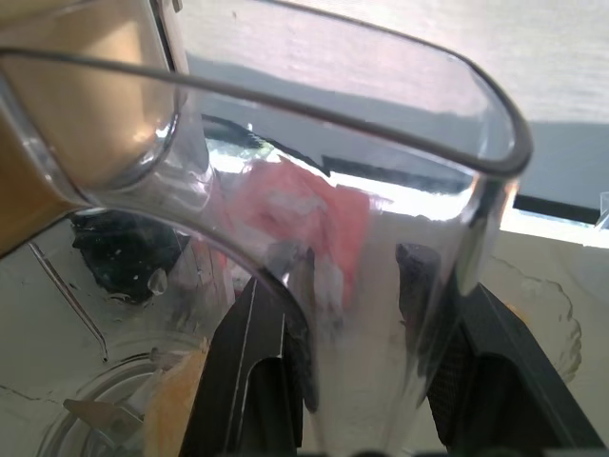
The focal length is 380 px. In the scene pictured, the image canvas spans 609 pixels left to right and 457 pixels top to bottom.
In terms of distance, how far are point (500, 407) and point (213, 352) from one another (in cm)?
5.0

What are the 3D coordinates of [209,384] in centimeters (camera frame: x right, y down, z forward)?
(-1.5, 2.5, 6.0)

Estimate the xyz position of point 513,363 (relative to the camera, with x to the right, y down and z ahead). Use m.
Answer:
(0.035, 0.022, 0.061)

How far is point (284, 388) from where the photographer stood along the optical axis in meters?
0.07

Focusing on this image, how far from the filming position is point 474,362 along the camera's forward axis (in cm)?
6.3

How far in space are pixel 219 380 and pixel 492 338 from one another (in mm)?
47

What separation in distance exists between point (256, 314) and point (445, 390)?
0.127 ft

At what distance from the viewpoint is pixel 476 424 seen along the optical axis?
66mm

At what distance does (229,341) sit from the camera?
6.6 cm

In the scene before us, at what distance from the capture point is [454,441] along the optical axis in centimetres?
7.0

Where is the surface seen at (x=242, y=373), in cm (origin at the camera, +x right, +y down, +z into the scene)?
(-0.9, 2.3, 6.0)

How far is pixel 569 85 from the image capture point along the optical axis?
1.587 feet

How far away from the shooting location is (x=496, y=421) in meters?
0.06

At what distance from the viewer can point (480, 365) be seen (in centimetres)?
6.3

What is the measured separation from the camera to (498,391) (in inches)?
2.48
